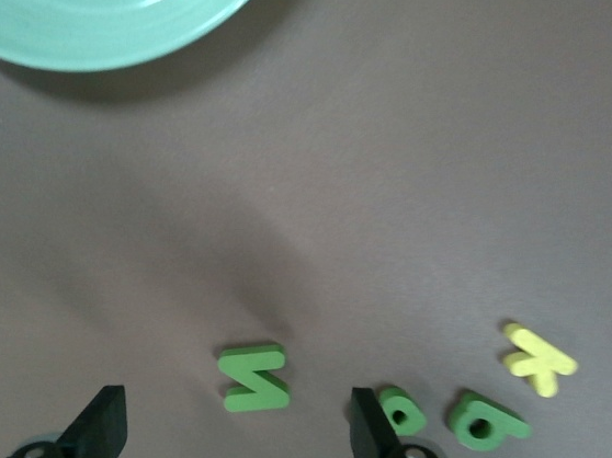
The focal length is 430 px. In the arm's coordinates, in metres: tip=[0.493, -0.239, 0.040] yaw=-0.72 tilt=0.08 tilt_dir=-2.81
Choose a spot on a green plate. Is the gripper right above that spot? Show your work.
Green plate: at (45, 27)
Going straight down, the gripper lands at: (246, 371)
Error right in the image ~ -0.076 m
Error up in the image ~ 0.154 m
Image right, in the arm's axes = (cos(yaw), sin(yaw)) = (cos(-0.72), sin(-0.72)) = (0.752, -0.659)
Image up, in the arm's axes = (-sin(yaw), cos(yaw)) = (0.659, 0.752)
Move = error right * image right + error up * image up = -0.076 * (0.752, -0.659) + 0.154 * (0.659, 0.752) = (0.044, 0.166) m
New position = tip + move = (0.493, -0.239) + (0.044, 0.166) = (0.537, -0.073) m
Distance to move = sqrt(0.044**2 + 0.166**2) = 0.172 m
Lined up (within 0.02 m)? 0.172 >= 0.02, so no
